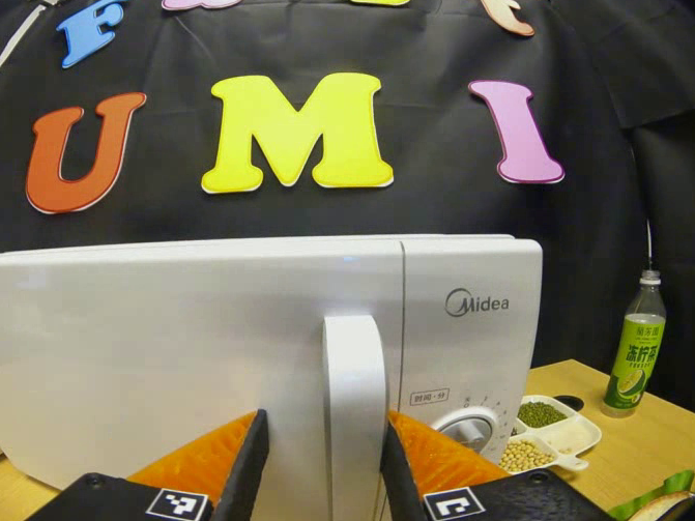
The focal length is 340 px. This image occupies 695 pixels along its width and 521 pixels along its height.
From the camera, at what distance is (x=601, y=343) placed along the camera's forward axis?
560 mm

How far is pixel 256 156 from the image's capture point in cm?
55.3

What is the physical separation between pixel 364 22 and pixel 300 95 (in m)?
0.295

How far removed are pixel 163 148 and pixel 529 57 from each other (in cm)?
85.8

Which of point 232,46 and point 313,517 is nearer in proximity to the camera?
point 313,517

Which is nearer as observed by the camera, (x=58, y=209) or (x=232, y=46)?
(x=58, y=209)

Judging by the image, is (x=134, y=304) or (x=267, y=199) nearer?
(x=134, y=304)

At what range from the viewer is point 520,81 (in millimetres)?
578

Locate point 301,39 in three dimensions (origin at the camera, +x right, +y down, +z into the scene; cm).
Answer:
(-8.6, -54.1, 56.1)

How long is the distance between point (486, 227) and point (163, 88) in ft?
2.314

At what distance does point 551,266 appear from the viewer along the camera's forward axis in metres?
0.566

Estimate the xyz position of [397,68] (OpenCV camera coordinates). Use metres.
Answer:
(0.113, -0.461, 0.590)

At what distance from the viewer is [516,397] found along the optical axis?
0.439 feet

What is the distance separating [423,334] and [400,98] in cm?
61.3

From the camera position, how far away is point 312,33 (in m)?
0.563

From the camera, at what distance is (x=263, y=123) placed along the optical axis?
0.554 metres

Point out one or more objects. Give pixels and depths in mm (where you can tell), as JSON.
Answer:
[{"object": "white microwave", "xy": [162, 359], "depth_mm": 113}, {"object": "green bottle", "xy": [638, 349]}]

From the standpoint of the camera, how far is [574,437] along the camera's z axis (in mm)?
236
